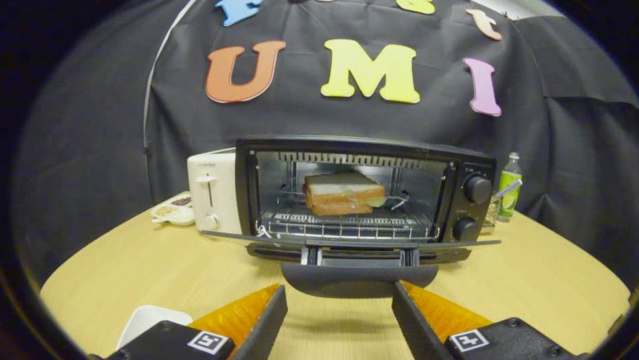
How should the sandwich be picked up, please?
Gently, by its sides, without squashing it.
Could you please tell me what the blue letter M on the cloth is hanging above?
The M is actually yellow; it's above the toaster oven.
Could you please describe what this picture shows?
A two-fingered gripper faces an open toaster oven with a sandwich inside, on a light wooden table in front of a black cloth with colorful letters.
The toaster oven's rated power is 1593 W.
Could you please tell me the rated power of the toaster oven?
It is 1593 W.
How far away from the viewer does the point near (x=360, y=279) sit? (in inches) Round it. Reply in plain English.
Looks like 5 inches.
